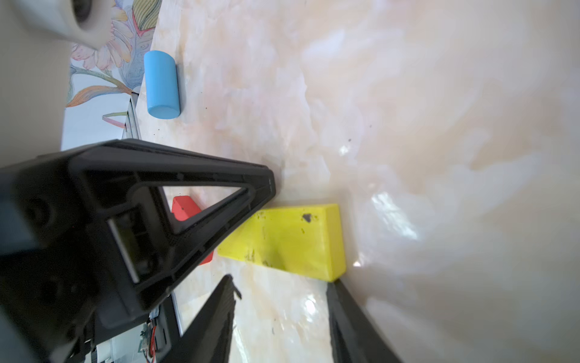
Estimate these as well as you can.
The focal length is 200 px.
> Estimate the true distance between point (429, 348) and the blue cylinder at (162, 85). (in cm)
25.4
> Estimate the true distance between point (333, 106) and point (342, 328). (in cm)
8.5
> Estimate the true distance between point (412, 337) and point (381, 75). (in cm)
9.3
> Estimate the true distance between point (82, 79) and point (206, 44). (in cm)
30.3
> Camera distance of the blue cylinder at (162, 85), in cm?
19.9
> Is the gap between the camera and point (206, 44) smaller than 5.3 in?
no
